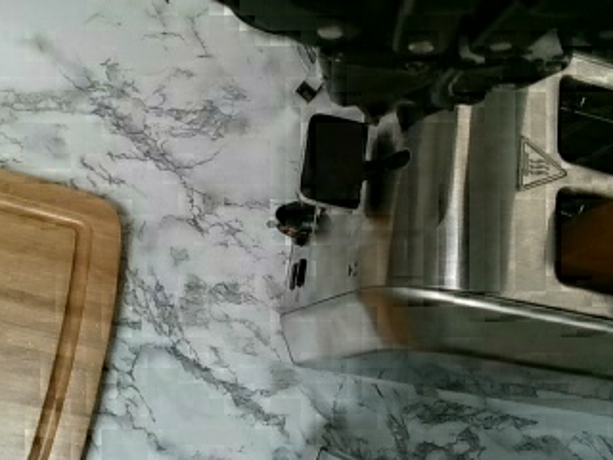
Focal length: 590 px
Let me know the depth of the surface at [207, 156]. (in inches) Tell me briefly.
Relative to the camera, the surface at [207, 156] sits at a depth of 15.4 in.

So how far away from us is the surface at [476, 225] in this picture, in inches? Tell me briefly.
In this image, the depth of the surface at [476, 225] is roughly 8.7 in.

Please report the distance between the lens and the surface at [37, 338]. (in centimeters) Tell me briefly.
The surface at [37, 338] lies at roughly 32.3 cm from the camera.

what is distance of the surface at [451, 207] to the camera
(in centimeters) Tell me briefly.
In camera coordinates, the surface at [451, 207] has a depth of 22.3 cm.

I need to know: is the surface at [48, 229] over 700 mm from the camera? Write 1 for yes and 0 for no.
0

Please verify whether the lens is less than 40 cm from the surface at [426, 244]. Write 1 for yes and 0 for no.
1

